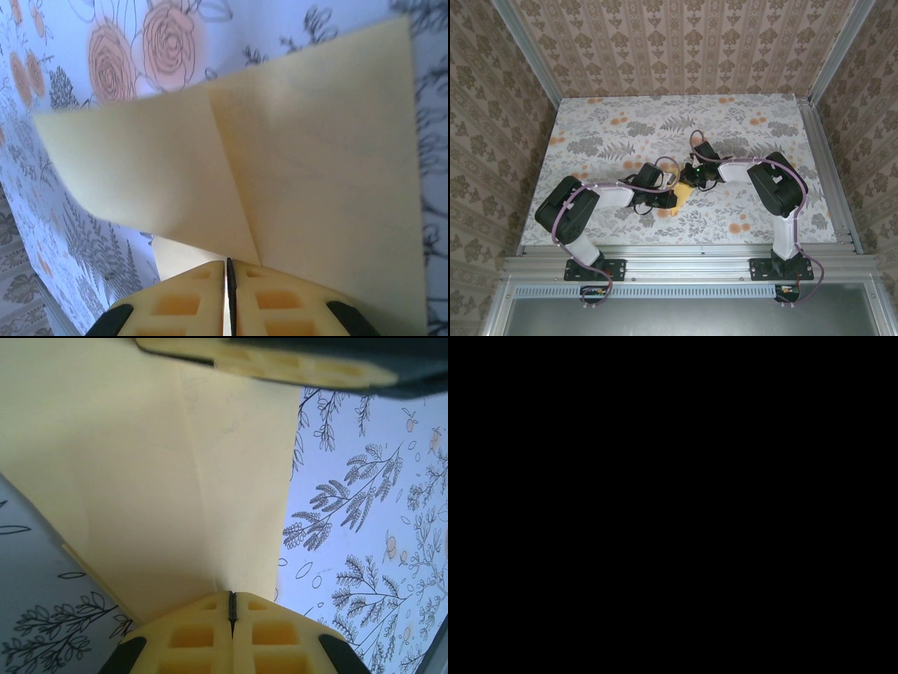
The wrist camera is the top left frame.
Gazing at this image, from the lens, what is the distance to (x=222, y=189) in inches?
3.24

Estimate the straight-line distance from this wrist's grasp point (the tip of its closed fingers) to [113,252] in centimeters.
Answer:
11.2

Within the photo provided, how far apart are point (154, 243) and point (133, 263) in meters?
0.039

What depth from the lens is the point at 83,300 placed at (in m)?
0.286

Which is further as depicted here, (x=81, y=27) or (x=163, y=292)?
(x=81, y=27)

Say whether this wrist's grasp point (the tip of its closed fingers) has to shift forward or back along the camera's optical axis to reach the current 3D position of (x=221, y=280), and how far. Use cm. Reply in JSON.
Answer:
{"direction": "back", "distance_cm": 1.8}

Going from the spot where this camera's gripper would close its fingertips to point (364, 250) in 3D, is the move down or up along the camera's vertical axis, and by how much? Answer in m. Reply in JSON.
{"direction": "up", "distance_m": 0.017}

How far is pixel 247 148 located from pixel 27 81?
0.202 meters

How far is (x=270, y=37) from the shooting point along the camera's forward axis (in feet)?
0.199

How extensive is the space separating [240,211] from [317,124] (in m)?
0.035

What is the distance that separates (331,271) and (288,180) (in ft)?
0.082

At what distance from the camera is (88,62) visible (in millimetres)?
123

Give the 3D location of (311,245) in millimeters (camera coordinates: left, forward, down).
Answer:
(-22, 69, 20)

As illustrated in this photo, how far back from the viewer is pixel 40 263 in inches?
16.92

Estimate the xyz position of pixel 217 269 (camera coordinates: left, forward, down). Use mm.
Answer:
(2, 80, 30)

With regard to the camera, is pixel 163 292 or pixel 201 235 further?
pixel 201 235

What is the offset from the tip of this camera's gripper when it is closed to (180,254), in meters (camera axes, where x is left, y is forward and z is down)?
(0.020, 0.019, 0.000)

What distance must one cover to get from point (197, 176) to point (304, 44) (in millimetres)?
46

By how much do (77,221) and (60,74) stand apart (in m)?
0.115

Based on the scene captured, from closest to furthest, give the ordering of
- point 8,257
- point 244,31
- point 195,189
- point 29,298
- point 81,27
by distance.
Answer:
1. point 244,31
2. point 195,189
3. point 81,27
4. point 8,257
5. point 29,298

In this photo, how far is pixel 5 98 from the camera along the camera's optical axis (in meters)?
0.259

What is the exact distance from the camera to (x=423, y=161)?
48 millimetres

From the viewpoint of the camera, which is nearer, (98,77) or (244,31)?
(244,31)

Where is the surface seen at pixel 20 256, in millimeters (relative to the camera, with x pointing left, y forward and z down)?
(421, 553, 182)

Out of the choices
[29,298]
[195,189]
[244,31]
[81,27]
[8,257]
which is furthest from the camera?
[29,298]

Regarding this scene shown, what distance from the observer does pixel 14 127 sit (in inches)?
10.75

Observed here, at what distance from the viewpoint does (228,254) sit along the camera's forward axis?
89mm
